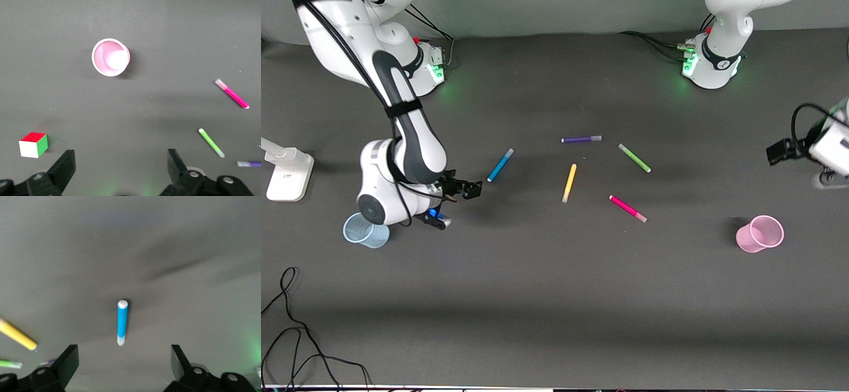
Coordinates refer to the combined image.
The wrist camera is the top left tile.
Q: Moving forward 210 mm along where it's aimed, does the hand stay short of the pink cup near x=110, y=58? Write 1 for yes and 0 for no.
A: 1
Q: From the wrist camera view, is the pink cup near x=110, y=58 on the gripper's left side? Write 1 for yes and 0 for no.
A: 1
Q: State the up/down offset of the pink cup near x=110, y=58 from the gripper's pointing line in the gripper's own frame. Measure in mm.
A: Up by 159 mm.
